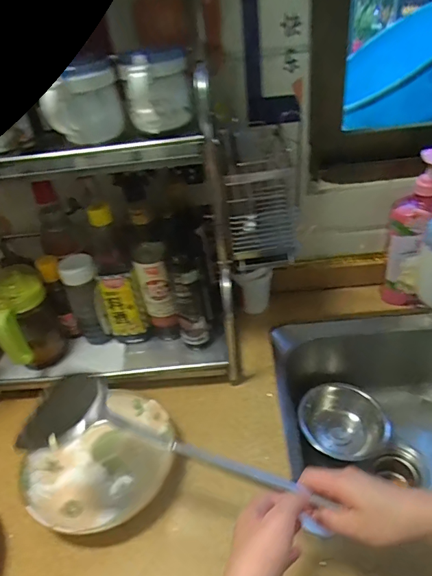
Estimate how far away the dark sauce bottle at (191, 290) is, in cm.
65.2
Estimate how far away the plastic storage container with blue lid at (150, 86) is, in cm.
53.0
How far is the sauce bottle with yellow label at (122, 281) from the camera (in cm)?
66.9
